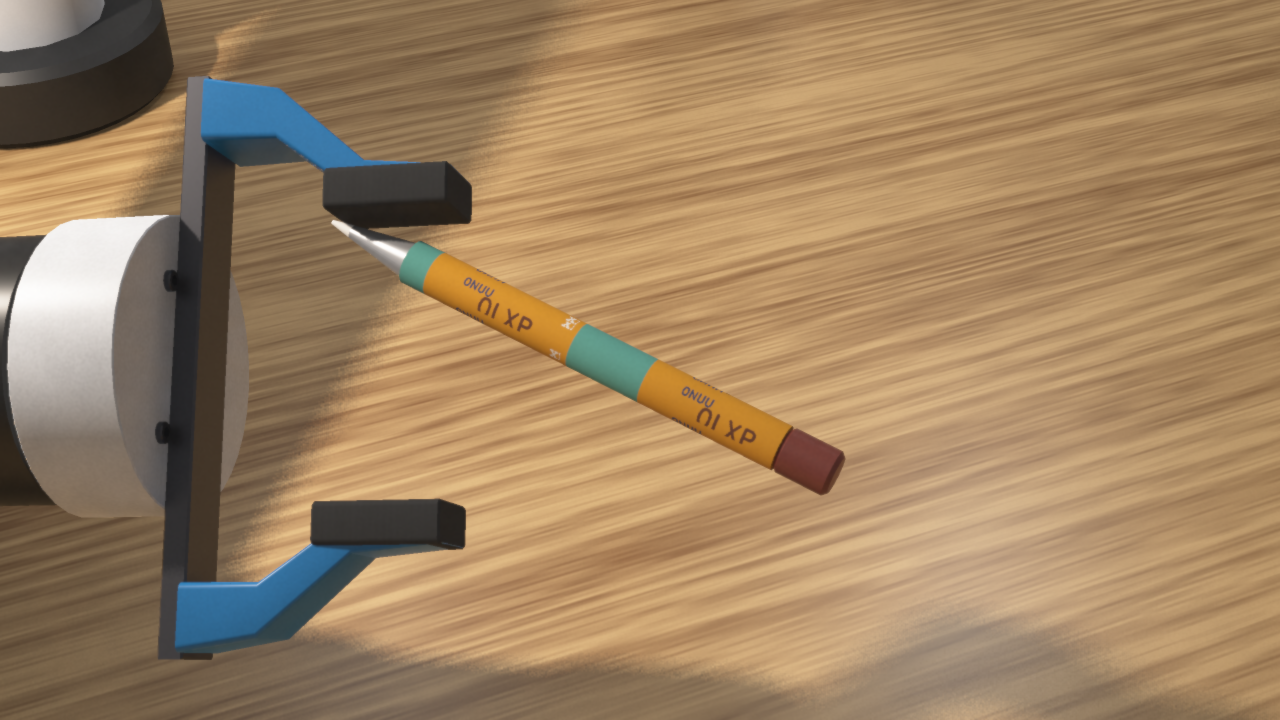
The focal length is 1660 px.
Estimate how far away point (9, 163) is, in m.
0.698
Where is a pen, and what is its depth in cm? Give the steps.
Location: (607, 360)
Edge pixels: (332, 223), (837, 476)
Size in pixels = √((837 − 332)² + (476 − 223)²) = 565 px
Real size ≈ 12.7 cm
Depth = focal length × real size / size in pixels = 1660 × 12.7 / 565 = 37.3 cm
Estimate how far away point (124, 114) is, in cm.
72.1
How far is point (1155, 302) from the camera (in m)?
0.607
